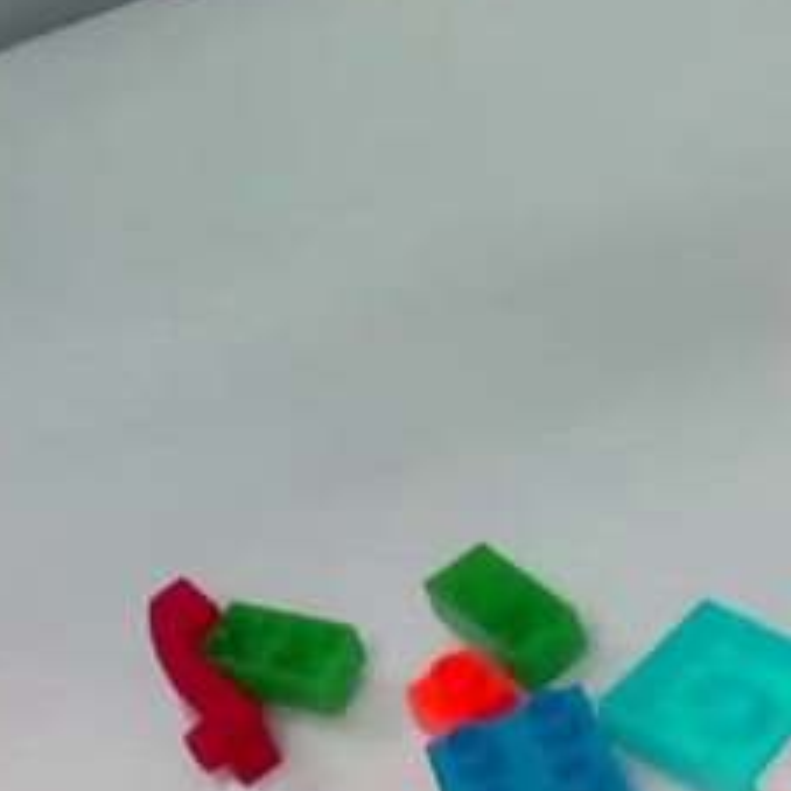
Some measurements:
How wide is the green block at pixel 488,600 from the gripper's point of view (mm)? No need to be exact. Reply in plain English.
Answer: The width of the green block at pixel 488,600 is 17 millimetres.
How wide is the teal block at pixel 729,687 where the fingers would close on it (mm)? No need to be exact. Reply in plain English.
Answer: The physical width of the teal block at pixel 729,687 comes out to 33 millimetres.
distance camera the teal block at pixel 729,687
Give it in mm. No need to be exact. Reply in plain English.
Answer: The camera is separated from the teal block at pixel 729,687 by 383 millimetres.
Based on this photo, what's the distance between the teal block at pixel 729,687 and the green block at pixel 488,600 (mm)? No need to be exact. Reply in plain English.
Answer: A string stretched from the teal block at pixel 729,687 to the green block at pixel 488,600 would measure 54 millimetres.
